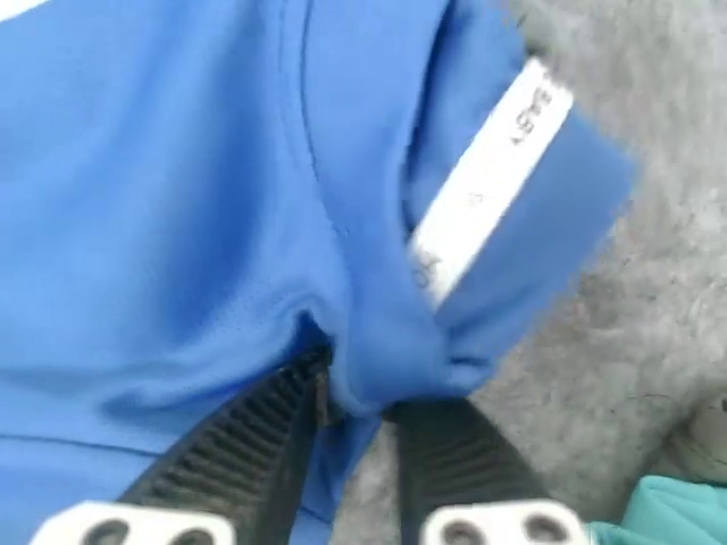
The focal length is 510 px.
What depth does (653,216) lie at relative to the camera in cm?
12.2

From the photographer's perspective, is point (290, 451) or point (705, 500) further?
point (705, 500)

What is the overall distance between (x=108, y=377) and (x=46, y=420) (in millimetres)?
20

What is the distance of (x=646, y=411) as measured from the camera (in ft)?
0.43

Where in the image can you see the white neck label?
[483, 187]

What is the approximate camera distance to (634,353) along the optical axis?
0.419ft

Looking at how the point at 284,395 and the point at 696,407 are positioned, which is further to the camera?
the point at 696,407

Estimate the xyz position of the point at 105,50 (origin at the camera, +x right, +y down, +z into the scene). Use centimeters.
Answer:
(-5.8, -4.8, 11.2)

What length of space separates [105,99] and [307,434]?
86 mm

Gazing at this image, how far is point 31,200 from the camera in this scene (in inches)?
4.58

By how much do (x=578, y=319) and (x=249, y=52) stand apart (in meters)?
0.10

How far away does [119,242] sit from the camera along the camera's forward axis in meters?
0.12

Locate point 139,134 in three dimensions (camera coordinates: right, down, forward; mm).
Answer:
(-52, -31, 114)

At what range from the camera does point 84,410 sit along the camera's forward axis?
0.412 feet

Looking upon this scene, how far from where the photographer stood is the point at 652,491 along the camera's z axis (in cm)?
13.1

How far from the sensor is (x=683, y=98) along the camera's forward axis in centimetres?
11.7
